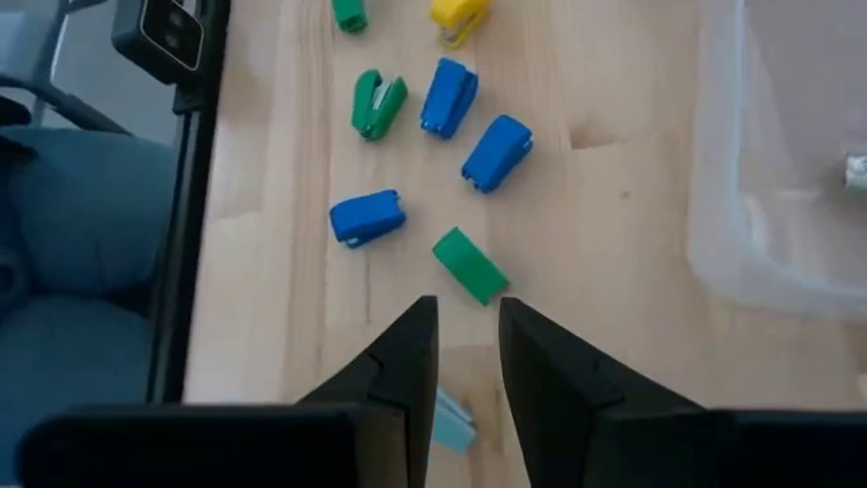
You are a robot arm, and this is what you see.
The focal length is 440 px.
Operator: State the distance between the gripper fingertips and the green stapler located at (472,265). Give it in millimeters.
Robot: 102 millimeters.
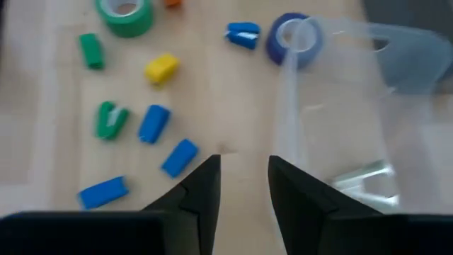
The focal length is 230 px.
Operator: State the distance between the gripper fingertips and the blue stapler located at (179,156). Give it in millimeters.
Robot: 124 millimeters.
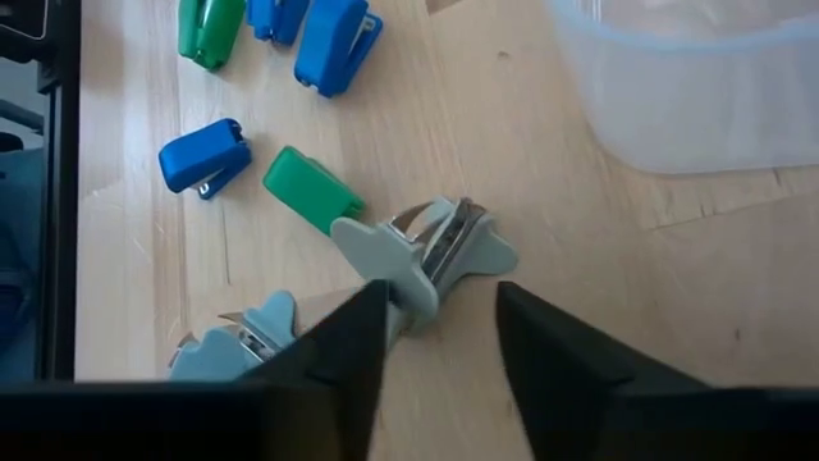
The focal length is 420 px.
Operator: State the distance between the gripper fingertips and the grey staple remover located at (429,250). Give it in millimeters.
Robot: 22 millimeters.
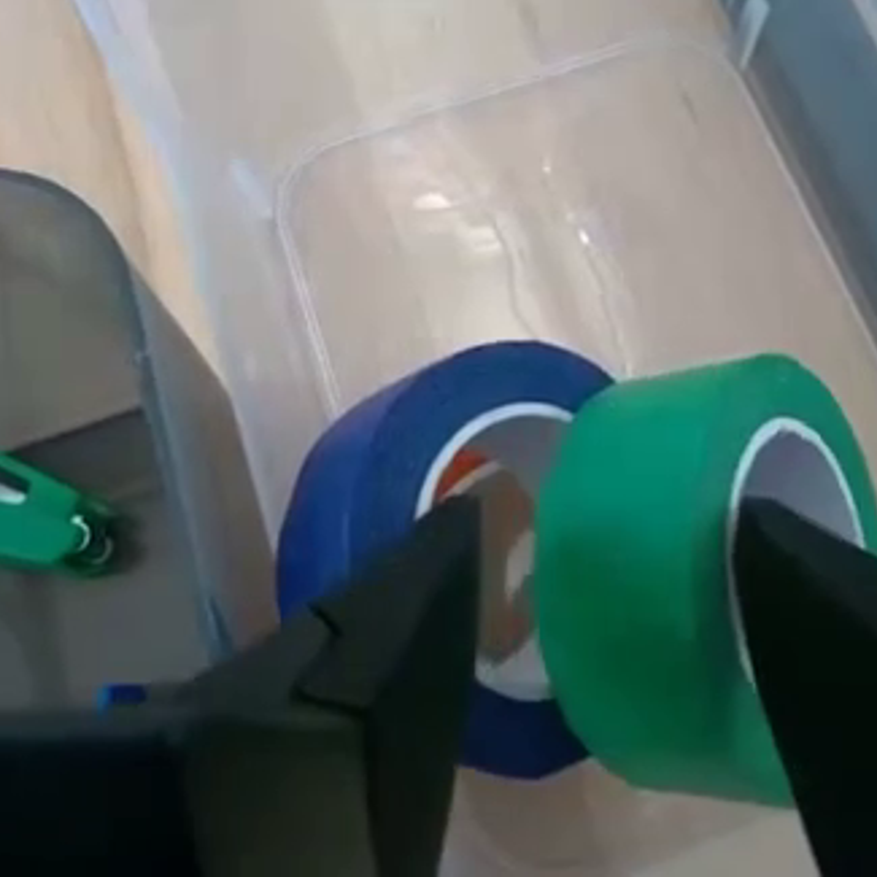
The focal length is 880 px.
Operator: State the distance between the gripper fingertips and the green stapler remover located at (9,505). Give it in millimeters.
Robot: 129 millimeters.
